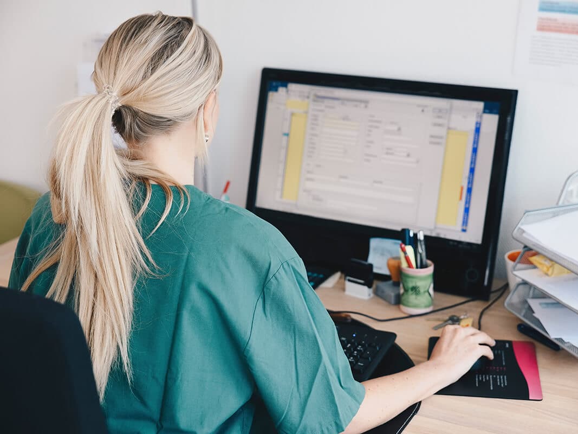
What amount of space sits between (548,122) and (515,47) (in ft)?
0.56

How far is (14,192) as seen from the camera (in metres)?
1.83

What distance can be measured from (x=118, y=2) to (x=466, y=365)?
124 centimetres

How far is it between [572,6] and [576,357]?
0.68m

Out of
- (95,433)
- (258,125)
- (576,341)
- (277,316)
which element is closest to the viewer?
(95,433)

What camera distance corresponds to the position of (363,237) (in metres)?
1.43

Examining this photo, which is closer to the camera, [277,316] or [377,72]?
[277,316]

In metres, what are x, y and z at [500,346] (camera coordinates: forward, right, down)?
(1.13, 0.38, 0.23)

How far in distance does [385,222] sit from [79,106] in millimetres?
788

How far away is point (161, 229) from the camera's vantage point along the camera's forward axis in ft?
2.62

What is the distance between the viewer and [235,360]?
31.6 inches

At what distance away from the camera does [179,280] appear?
780 mm

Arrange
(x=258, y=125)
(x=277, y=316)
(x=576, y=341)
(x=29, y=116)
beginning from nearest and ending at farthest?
(x=277, y=316) → (x=576, y=341) → (x=258, y=125) → (x=29, y=116)

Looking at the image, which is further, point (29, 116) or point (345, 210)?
point (29, 116)

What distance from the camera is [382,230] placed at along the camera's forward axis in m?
1.40

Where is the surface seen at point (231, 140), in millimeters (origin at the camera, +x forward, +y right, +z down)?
(1650, -152, -202)

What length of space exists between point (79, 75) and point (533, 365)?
133 cm

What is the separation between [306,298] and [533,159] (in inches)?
29.5

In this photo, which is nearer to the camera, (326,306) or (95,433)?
(95,433)

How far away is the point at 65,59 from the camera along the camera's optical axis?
1721mm

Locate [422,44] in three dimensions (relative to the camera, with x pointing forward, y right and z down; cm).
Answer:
(138, 29, -38)

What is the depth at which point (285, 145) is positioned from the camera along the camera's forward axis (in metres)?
1.51

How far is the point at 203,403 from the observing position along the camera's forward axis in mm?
793
